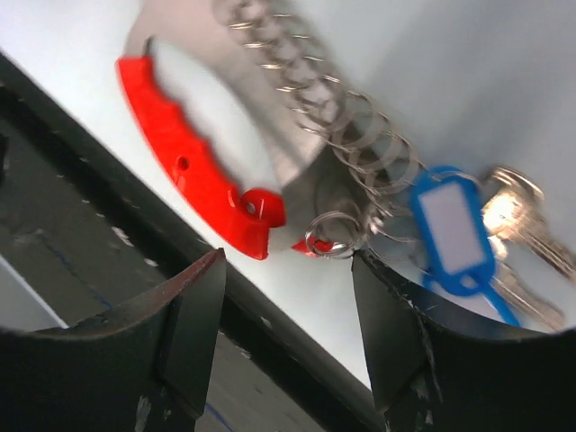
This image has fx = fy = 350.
I'd like the distance from the camera to the blue tag seen at 445,202.
Options: 24.3 centimeters | 47.6 centimeters | 12.4 centimeters | 6.3 centimeters
12.4 centimeters

For this image, determine the depth of the silver key blade seen at 508,287.
Options: 12.7 centimeters | 26.5 centimeters | 18.4 centimeters
12.7 centimeters

Along its longest axis, how long is the blue tag seen at 445,202?
Options: 2.2 centimeters | 4.8 centimeters | 1.0 centimeters
4.8 centimeters

width of the blue tag seen at 445,202?
Options: 2.1 centimeters | 4.4 centimeters
2.1 centimeters

